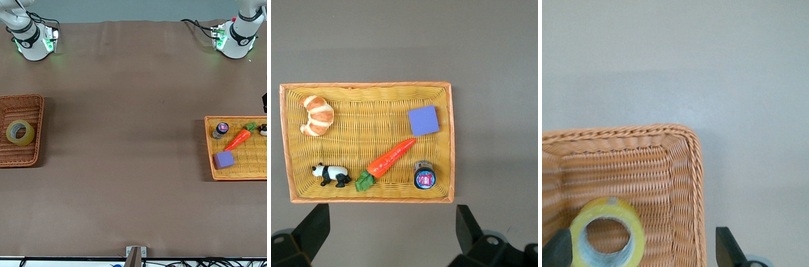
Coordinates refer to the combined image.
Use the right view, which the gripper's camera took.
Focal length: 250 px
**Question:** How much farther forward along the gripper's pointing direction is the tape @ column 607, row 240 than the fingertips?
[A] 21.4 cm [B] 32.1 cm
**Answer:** A

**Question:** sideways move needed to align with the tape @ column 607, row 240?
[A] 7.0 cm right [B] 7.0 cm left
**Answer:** B

